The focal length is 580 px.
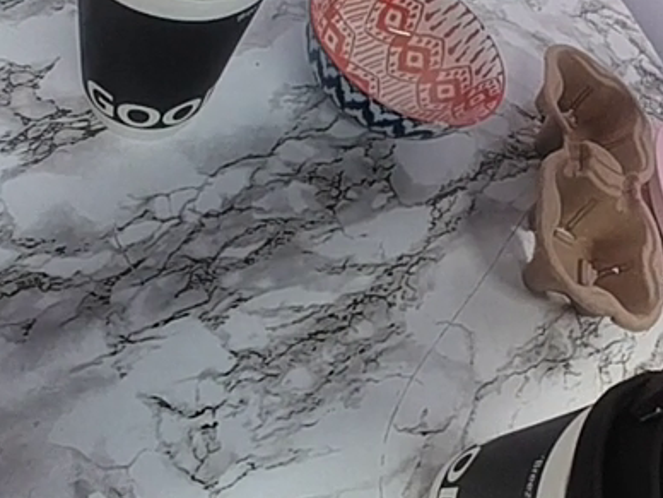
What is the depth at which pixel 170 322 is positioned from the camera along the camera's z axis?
238 millimetres

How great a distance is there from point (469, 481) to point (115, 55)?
0.211m

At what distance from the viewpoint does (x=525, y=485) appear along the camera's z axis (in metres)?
0.161

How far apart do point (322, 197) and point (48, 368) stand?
0.511ft

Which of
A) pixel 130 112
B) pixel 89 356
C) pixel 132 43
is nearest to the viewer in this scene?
pixel 132 43

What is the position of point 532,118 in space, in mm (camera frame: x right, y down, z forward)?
(144, -95, 393)

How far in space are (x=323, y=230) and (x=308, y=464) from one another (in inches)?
4.45

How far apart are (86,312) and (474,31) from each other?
0.852 ft

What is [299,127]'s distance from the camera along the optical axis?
306 mm

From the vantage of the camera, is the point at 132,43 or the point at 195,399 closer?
the point at 132,43

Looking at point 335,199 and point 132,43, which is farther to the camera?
point 335,199

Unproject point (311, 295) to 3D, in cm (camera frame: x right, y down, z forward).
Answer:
(-0.9, 2.1, 26.9)

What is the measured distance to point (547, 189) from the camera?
11.88 inches

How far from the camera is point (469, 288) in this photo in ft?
1.009

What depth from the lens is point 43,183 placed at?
239 millimetres

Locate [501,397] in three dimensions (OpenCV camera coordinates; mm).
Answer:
(88, 78, 286)

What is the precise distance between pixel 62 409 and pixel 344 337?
0.130m

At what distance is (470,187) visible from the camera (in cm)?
33.8

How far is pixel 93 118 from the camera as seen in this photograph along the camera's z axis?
26.1cm

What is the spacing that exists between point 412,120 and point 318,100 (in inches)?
2.92

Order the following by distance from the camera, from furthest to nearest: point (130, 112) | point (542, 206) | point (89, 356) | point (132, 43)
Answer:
point (542, 206)
point (130, 112)
point (89, 356)
point (132, 43)

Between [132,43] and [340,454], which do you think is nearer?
[132,43]

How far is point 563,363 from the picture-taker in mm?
312
